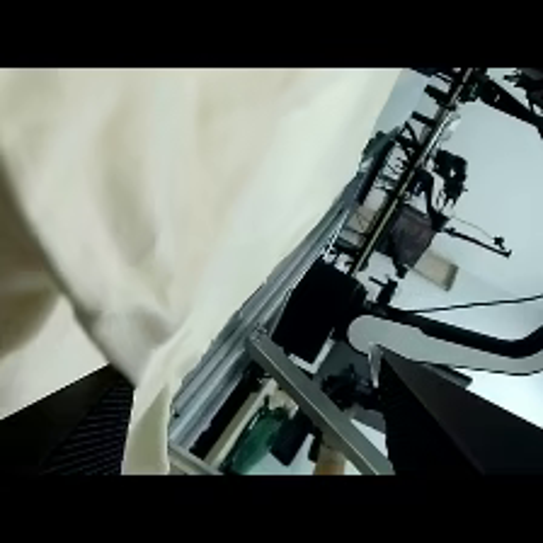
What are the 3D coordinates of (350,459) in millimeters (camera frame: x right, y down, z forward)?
(100, 184, 598)

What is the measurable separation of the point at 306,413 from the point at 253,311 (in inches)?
5.39

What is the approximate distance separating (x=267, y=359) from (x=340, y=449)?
0.395ft

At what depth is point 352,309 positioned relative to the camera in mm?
778

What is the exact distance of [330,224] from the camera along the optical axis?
0.88 metres

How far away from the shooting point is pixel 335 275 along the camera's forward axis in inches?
31.68

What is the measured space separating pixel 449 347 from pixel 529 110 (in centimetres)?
199.9

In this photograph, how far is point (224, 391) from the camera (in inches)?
29.06

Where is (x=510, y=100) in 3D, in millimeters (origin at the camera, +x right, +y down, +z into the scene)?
(1052, -739, 2379)

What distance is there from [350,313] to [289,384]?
0.627ft

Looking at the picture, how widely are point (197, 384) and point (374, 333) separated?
0.28 m

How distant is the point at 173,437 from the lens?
55.2 centimetres

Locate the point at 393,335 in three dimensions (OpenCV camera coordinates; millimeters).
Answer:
(184, 72, 759)

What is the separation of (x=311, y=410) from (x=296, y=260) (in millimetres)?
235

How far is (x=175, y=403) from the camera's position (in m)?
0.55

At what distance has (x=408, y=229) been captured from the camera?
10.454 ft

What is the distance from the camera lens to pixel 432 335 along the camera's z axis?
2.458 feet

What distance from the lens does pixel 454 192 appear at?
2.79 meters
